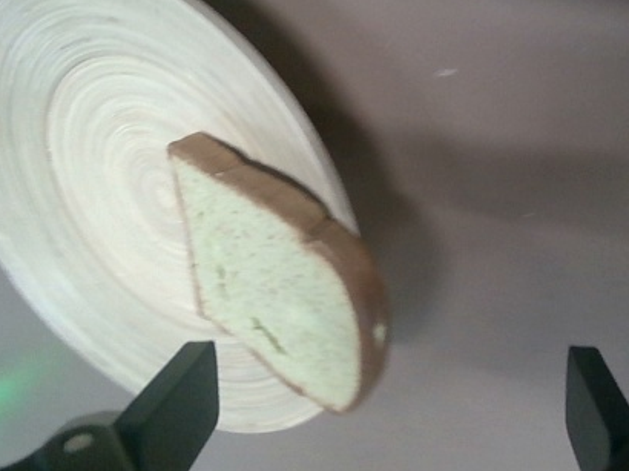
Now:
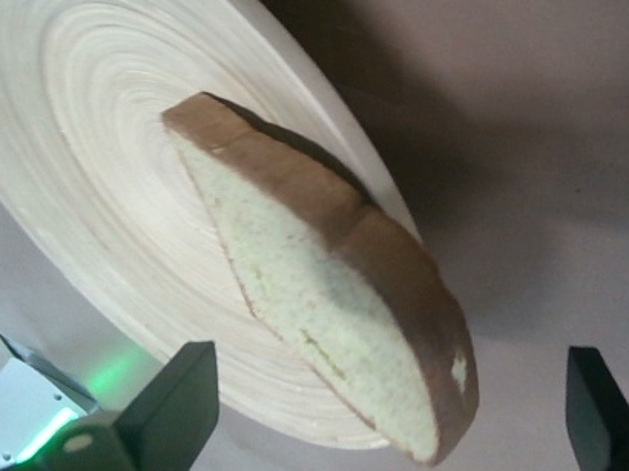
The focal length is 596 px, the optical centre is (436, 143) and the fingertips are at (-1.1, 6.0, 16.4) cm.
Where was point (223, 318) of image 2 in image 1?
[160, 322]
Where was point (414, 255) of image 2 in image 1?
[362, 251]
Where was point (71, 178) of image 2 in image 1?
[43, 191]
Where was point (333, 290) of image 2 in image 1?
[298, 276]
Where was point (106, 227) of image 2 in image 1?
[65, 237]
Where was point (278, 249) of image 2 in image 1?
[254, 248]
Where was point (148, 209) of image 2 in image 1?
[112, 223]
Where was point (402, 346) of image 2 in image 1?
[347, 310]
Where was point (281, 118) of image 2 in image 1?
[266, 156]
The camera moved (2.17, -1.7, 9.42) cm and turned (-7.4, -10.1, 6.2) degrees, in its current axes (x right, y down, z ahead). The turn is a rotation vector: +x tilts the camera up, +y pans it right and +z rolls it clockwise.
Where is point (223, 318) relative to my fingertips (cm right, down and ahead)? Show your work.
Match in image 1: (160, 322)
Lens distortion: small
Without the rotation = (160, 322) rotated by (7.4, 10.1, -6.2) degrees = (300, 253)
Disparity in x = 300 - 223 = 77 px
Pixels from centre = 300 - 436 = -136 px
Depth = (focal length · move right - pixels from centre · move ahead) / disparity = (596 · 2.17 - (-136) · 9.42) / 77 = (1293.32 - (-1281.12)) / 77 = 2574.44 / 77 = 33.4 cm
Right of the camera ≈ -12.1 cm
Down from the camera ≈ 9.9 cm
From the fingertips = (right, down, depth) - fingertips = (-12.1, 9.9, 33.4) - (-1.1, 6.0, 16.4) = (-11.0, 3.9, 17.0) cm
Between the fingers? no
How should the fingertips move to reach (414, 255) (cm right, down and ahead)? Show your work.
Match in image 1: (362, 251)
Lens distortion: small
Without the rotation = (362, 251) rotated by (7.4, 10.1, -6.2) degrees = (475, 174)
Disparity in y = 174 - 255 = -81 px
Pixels from centre = 174 - 143 = 31 px
Depth = (focal length · move down - pixels from centre · move ahead) / disparity = (596 · (-1.7) - 31 · 9.42) / (-81) = (-1013.2 - 292.02) / (-81) = -1305.22 / (-81) = 16.1 cm
Right of the camera = (x - centre x) · depth / focal length = (414 - 436) · 16.1 / 596 = -0.6 cm
Down from the camera = (y - centre y) · depth / focal length = (255 - 143) · 16.1 / 596 = 3.0 cm
From the fingertips = (right, down, depth) - fingertips = (-0.6, 3.0, 16.1) - (-1.1, 6.0, 16.4) = (0.5, -3.0, -0.3) cm
Between the fingers? no
